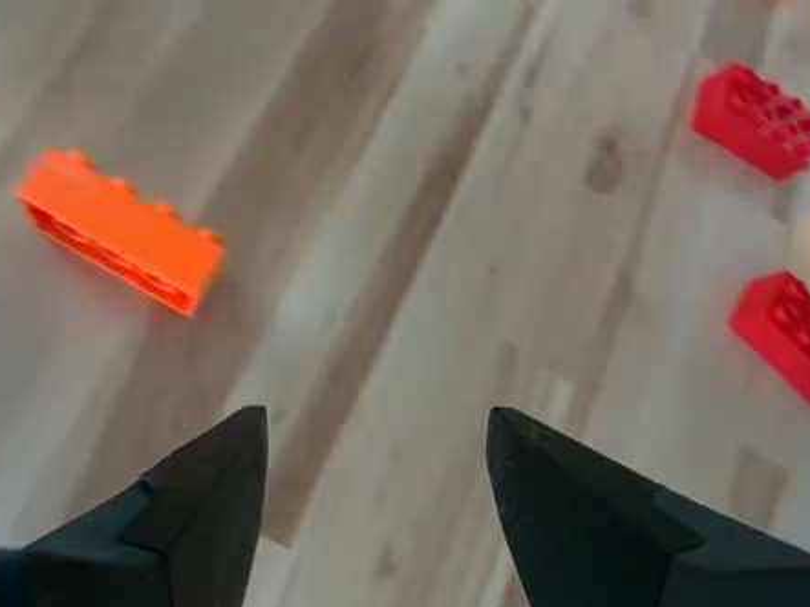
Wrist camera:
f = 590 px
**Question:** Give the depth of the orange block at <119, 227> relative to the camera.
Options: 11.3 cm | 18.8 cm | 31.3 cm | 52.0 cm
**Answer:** 18.8 cm

